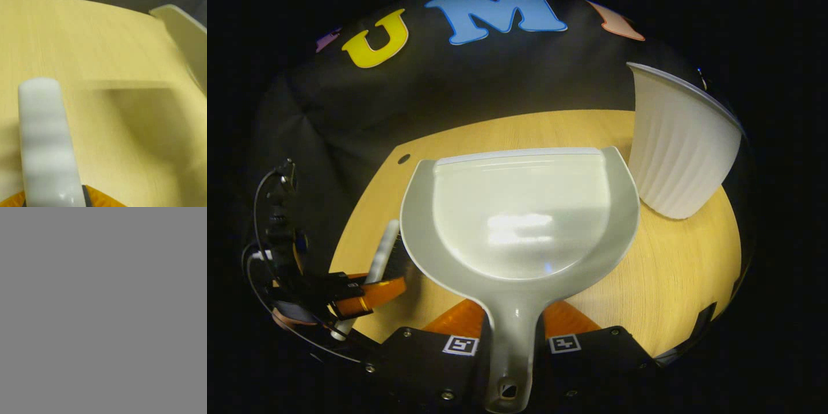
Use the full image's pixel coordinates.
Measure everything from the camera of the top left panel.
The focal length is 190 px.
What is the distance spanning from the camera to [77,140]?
21.6 cm

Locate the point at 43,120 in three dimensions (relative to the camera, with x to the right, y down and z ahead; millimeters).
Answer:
(-41, 13, 123)

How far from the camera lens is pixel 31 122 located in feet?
0.392

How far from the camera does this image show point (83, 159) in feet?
0.677

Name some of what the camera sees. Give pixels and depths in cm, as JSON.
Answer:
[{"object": "white small broom", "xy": [45, 144], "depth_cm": 11.3}]

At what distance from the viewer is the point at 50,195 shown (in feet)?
0.311

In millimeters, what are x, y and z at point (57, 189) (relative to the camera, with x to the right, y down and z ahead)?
(-25, 59, 98)

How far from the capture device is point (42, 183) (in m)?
0.098

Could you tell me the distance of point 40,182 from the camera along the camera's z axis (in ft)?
0.323

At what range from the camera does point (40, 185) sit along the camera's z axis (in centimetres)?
9.7

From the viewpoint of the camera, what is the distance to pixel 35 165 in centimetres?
10.5
